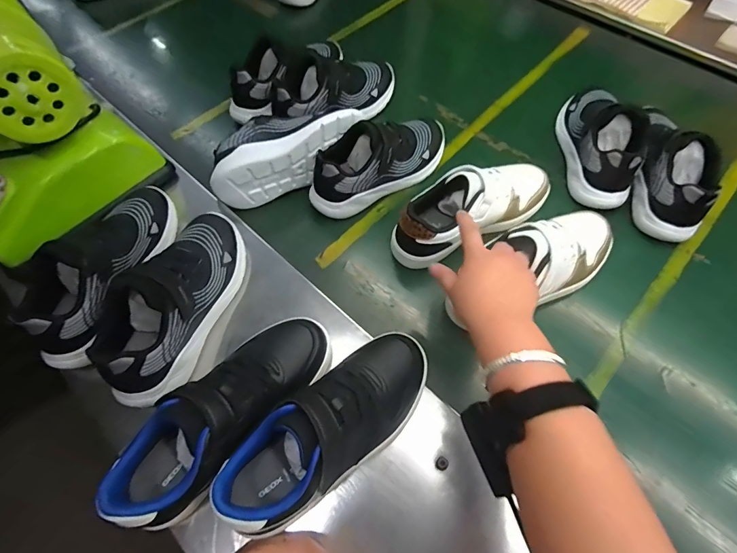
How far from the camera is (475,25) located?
95.4 centimetres

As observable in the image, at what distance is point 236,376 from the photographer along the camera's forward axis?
0.361 m

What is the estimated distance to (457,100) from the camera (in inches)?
42.49

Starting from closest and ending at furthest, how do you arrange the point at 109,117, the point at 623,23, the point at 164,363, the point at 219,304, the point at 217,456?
the point at 217,456, the point at 164,363, the point at 219,304, the point at 109,117, the point at 623,23

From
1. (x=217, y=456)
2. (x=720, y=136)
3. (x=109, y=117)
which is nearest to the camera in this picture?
(x=217, y=456)

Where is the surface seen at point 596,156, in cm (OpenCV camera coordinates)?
(30.2, -15.9, 52.1)

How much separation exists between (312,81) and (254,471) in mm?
532

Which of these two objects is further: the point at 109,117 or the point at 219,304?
the point at 109,117

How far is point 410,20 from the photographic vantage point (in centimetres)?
95.3

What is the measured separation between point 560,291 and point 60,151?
0.635 meters

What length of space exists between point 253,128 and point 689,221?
589mm

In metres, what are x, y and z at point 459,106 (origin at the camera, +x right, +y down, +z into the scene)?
(0.251, -0.470, 1.084)

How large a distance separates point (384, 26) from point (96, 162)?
2.114 ft

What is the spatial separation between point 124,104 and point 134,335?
569 mm

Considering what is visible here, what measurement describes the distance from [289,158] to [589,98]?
1.509 feet

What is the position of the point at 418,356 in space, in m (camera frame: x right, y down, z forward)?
(0.051, 0.083, 0.408)

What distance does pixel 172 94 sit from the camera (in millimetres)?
1090

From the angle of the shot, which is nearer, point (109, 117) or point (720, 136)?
point (109, 117)

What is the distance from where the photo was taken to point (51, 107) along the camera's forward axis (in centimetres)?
42.8

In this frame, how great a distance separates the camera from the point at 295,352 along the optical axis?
15.78 inches

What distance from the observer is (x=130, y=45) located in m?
0.888

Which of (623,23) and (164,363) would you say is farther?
(623,23)

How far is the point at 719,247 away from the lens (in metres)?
0.866
